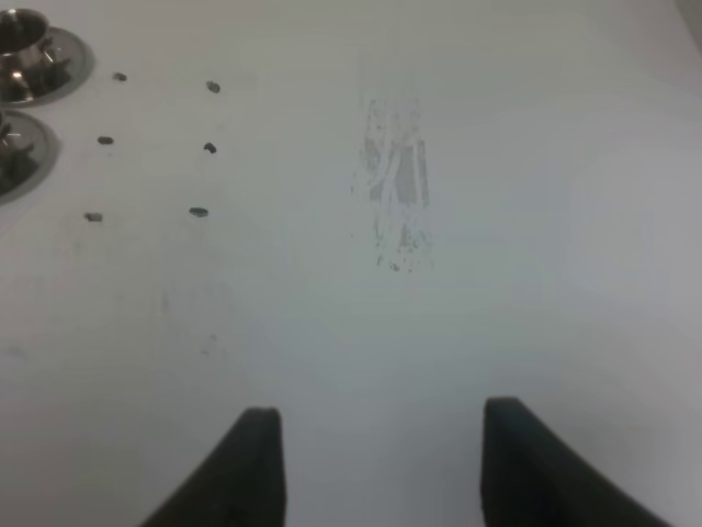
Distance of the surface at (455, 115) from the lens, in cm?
approximately 51.7 centimeters
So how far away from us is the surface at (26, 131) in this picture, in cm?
approximately 46.9 centimeters
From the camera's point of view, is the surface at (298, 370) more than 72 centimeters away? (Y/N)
N
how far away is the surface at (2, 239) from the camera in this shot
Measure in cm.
approximately 42.6 centimeters
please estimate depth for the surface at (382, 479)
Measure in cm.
approximately 35.2 centimeters
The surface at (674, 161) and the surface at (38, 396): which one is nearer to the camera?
the surface at (38, 396)
